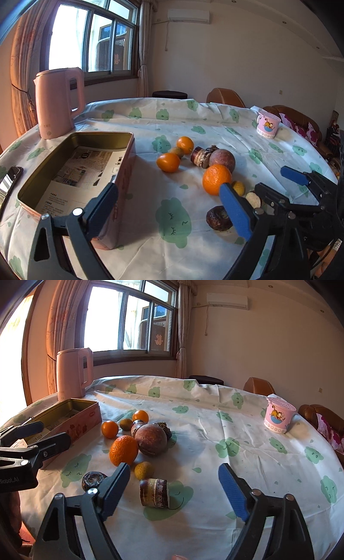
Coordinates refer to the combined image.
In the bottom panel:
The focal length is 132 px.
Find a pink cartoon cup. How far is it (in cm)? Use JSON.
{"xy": [279, 418], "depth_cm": 27.8}
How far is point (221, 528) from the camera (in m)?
0.104
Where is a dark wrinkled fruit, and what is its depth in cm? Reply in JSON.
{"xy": [92, 480], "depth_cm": 12.8}
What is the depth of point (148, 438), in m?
0.181
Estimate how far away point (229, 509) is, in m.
0.124
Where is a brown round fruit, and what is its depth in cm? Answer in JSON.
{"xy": [152, 439], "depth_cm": 18.1}
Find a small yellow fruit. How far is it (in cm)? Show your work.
Pixel: (144, 470)
Edges: (133, 472), (154, 468)
Size in pixels = √((154 - 133)² + (472 - 468)²) = 21 px
Real size ≈ 2.6 cm
Distance from the camera = focal length × real size / size in pixels = 132 × 2.6 / 21 = 16.3 cm
